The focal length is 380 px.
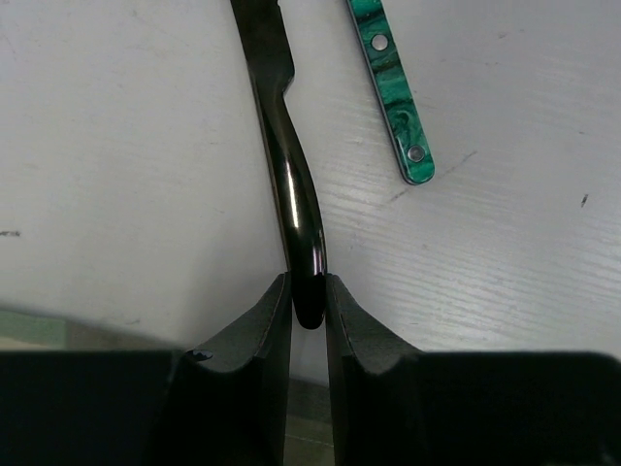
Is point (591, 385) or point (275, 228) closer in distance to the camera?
point (591, 385)

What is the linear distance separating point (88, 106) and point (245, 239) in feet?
0.290

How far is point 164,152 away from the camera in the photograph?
159 millimetres

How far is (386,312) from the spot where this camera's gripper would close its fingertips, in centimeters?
3.4

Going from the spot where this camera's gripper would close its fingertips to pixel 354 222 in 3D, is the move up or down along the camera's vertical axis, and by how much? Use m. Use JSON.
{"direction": "up", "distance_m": 0.024}

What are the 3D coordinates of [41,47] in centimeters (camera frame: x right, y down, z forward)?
(-11.6, -8.2, 16.2)

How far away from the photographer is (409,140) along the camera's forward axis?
0.150 m

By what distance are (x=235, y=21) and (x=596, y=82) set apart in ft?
0.498

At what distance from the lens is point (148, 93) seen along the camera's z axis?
0.160 meters

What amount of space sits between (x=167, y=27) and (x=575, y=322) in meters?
0.209

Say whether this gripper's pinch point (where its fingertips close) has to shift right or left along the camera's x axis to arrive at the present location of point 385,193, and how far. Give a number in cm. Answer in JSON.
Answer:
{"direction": "right", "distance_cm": 3.2}

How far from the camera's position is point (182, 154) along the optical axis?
0.158 meters

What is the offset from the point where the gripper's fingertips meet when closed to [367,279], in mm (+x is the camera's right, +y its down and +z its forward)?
(24, -1, 5)

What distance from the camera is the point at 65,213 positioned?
159 millimetres

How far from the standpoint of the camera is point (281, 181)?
14.9 cm

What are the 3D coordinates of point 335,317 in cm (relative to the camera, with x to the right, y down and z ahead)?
(0.6, 2.0, 9.9)

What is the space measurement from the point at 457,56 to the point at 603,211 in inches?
3.41

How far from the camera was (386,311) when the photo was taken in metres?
0.154

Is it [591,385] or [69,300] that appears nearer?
[591,385]

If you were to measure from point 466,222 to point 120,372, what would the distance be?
0.146m

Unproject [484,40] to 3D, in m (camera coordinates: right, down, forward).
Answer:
(0.072, -0.082, 0.156)

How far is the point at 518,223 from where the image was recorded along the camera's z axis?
6.05 inches

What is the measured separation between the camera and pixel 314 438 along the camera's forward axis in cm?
14.9
